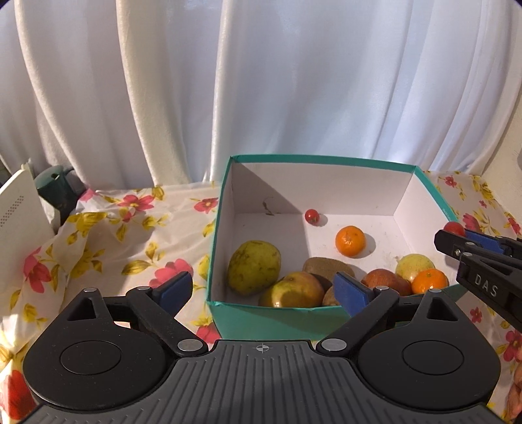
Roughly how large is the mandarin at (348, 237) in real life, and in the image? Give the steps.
True size ≈ 4.3 cm
Endpoints: (343, 227), (357, 255)
Size in pixels = sqrt((357 - 343)^2 + (255 - 227)^2) = 31 px
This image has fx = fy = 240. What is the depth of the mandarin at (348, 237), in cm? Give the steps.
Distance from the camera = focal length * true size / size in pixels = 240 * 4.3 / 31 = 33.3 cm
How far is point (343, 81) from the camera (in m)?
0.337
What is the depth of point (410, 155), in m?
0.450
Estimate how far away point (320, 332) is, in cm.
21.3
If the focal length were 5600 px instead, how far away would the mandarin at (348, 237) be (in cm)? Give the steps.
Distance from the camera = focal length * true size / size in pixels = 5600 * 4.3 / 31 = 776.8 cm
